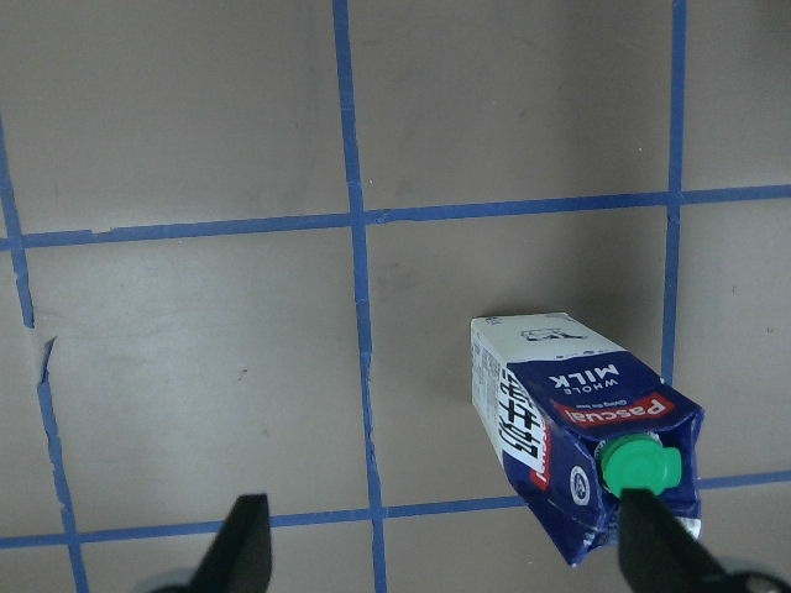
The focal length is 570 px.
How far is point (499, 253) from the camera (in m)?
0.43
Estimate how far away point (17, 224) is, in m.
0.41
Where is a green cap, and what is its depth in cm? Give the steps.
Position in the image: (635, 462)
Opposite edges: (601, 467), (680, 462)
Size in the image = √((680 - 601)² + (467 - 462)²) = 79 px
Physical size ≈ 3.6 cm
Depth = focal length × physical size / size in the image = 570 × 3.6 / 79 = 26.0 cm
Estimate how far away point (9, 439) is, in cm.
43.9
